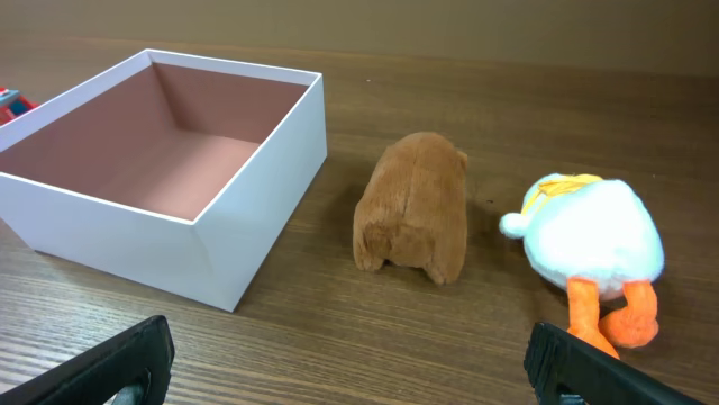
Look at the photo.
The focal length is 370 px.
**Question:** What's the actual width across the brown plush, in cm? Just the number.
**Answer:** 7.5

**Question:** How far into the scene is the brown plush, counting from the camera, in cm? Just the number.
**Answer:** 23.0

